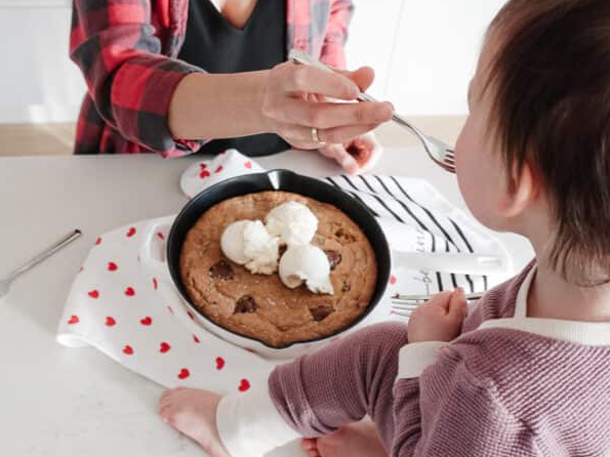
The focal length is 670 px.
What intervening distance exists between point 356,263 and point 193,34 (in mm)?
563

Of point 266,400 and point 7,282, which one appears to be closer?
point 266,400

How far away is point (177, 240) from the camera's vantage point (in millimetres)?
764

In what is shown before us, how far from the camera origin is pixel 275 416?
2.18 feet

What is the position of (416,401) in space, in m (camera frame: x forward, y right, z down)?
(0.60, 0.10, 0.16)

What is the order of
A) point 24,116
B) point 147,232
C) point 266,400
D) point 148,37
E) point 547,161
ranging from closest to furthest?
point 547,161
point 266,400
point 147,232
point 148,37
point 24,116

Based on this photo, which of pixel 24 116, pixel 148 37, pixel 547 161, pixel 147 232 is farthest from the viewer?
pixel 24 116

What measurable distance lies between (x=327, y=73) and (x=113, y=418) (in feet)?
1.42

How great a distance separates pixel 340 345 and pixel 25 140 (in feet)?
5.91

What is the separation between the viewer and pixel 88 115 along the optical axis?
3.64ft

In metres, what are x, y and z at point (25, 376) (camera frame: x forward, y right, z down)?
(0.72, -0.31, 0.16)

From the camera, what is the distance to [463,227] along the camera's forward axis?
0.93 metres

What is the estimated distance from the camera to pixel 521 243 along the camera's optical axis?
947 millimetres

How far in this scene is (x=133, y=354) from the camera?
0.74m

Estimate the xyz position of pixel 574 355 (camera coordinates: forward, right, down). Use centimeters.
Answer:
(52, 21, 10)

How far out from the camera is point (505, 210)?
1.76 ft

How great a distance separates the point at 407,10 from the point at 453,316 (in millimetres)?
1659

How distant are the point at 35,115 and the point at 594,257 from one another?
6.79ft

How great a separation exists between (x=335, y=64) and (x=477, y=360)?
850 mm

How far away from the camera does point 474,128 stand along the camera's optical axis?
549mm

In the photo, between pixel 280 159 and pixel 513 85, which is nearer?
pixel 513 85

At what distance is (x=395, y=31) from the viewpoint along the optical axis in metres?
2.18
